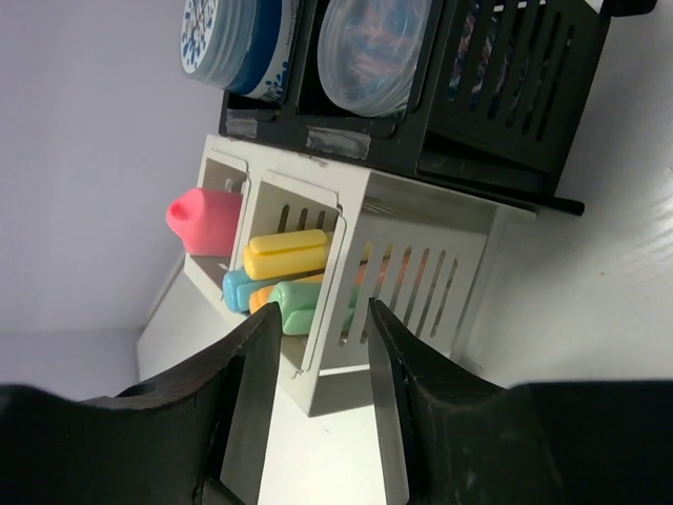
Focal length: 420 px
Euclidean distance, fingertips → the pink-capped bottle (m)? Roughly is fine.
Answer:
roughly 0.12 meters
